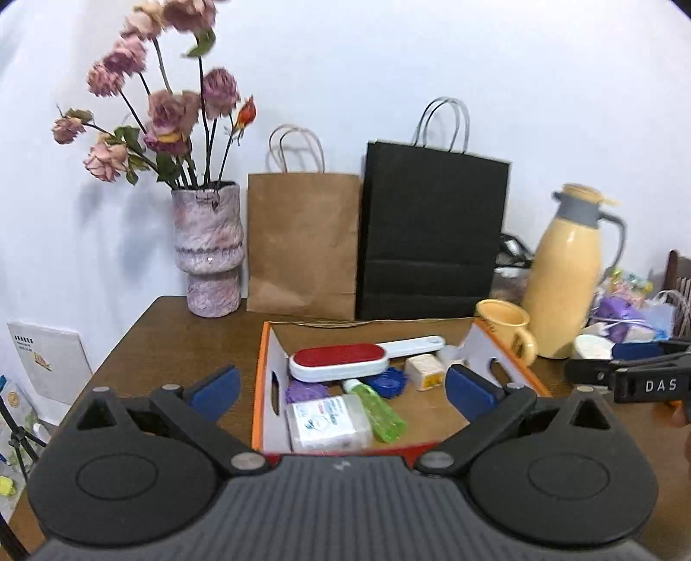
distance from camera to the surface at x=548, y=122	55cm
the brown table at x=173, y=337 depth estimate	50cm
which nearer the surface at x=539, y=167 vs the surface at x=400, y=387	The surface at x=400, y=387
estimated depth of the surface at x=83, y=181	53cm
